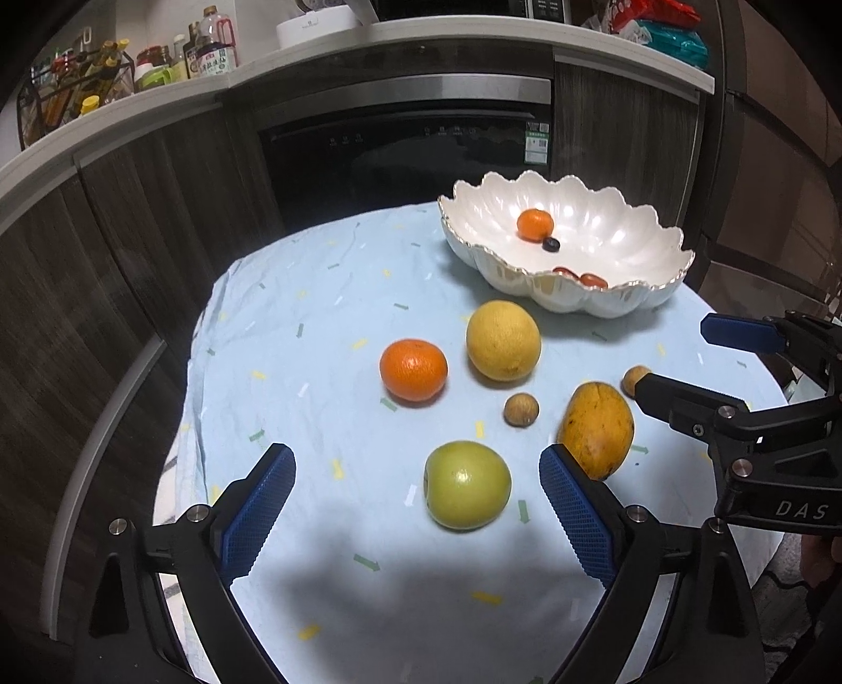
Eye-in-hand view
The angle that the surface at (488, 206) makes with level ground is 44°.
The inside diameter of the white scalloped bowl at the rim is 27.3 centimeters.
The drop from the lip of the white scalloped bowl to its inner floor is 6.1 centimeters.
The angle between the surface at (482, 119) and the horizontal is 88°.
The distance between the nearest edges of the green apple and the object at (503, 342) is 6.5 centimeters.
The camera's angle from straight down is 45°.
